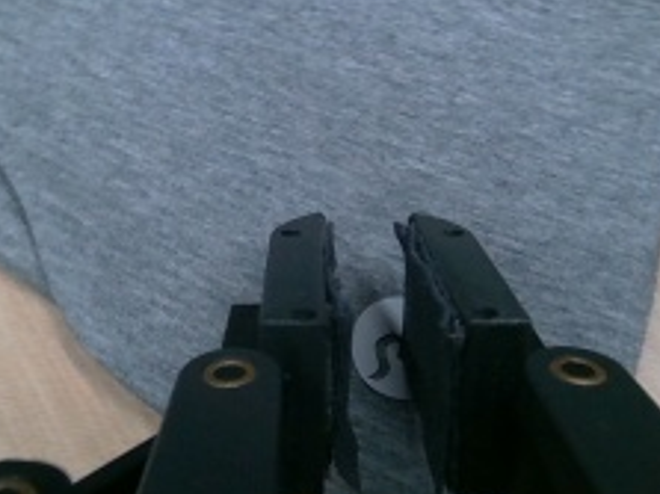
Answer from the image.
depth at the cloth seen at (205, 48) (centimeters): 13
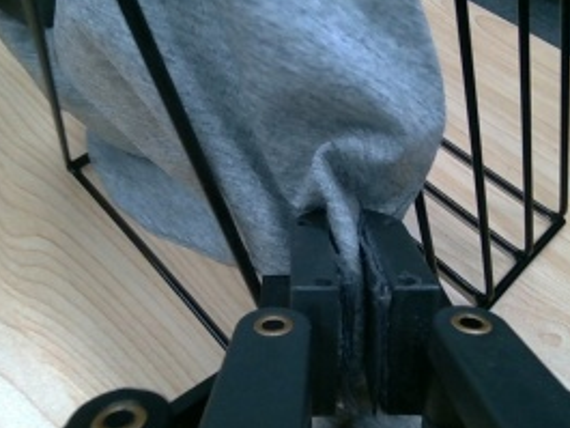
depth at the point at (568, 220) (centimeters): 23
